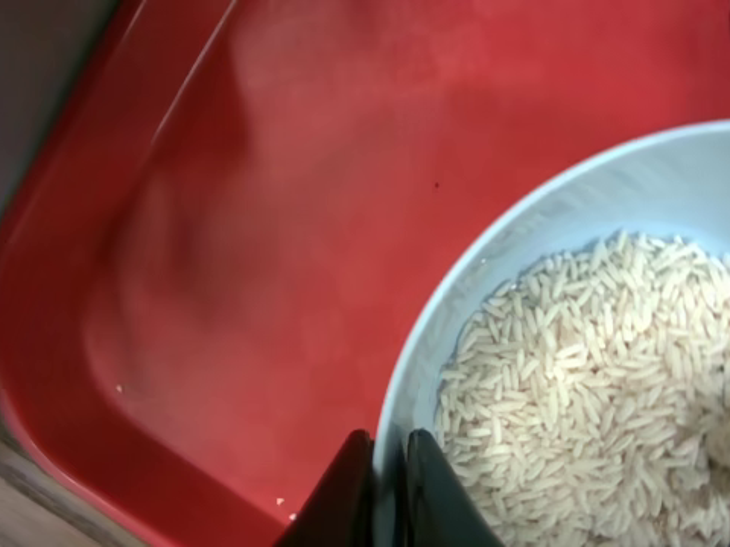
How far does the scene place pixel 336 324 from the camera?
0.423ft

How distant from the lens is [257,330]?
13.1cm

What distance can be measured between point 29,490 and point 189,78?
0.407 ft

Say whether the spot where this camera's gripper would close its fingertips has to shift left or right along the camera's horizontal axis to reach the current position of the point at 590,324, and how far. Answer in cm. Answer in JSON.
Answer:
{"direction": "right", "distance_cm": 4.5}

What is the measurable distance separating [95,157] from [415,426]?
99 millimetres

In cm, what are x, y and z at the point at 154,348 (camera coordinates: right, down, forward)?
(-5.6, 2.0, 13.5)

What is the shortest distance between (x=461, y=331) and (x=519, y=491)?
0.121ft

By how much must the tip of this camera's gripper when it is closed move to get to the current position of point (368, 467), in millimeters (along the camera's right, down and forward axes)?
(-4, -4, -17)

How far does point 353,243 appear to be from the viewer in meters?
0.128

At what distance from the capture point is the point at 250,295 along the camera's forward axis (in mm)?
131

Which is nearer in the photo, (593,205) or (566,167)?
(593,205)

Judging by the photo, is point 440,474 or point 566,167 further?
point 566,167

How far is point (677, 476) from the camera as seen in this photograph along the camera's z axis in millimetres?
97

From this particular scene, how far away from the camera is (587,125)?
0.394ft

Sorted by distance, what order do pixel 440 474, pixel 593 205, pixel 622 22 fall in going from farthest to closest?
pixel 622 22
pixel 593 205
pixel 440 474

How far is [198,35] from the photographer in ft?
0.413

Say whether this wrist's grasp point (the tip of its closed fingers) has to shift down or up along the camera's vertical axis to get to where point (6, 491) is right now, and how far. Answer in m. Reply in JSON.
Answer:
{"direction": "down", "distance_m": 0.028}

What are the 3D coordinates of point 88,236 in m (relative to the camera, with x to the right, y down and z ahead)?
(-0.071, -0.010, 0.130)

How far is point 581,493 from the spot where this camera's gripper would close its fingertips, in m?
0.044

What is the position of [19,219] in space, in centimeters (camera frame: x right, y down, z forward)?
(-8.0, -1.2, 11.7)

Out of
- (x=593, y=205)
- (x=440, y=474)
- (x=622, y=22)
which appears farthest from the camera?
(x=622, y=22)

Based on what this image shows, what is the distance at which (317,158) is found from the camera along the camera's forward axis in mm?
128

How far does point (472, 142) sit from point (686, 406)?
7.7cm

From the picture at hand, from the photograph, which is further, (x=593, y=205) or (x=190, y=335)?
(x=190, y=335)

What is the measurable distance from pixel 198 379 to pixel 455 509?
0.296 feet

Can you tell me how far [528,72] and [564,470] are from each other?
95 millimetres

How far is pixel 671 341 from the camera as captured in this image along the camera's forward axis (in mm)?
101
